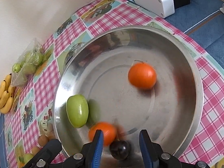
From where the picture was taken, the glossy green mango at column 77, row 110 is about 17.8 centimeters away.
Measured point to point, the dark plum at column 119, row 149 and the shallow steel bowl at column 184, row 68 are 13.0 centimeters apart.
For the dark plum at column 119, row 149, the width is 2.9 centimeters.
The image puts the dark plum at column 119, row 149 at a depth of 14.8 centimeters.
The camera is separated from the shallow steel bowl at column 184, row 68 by 13.1 centimeters.
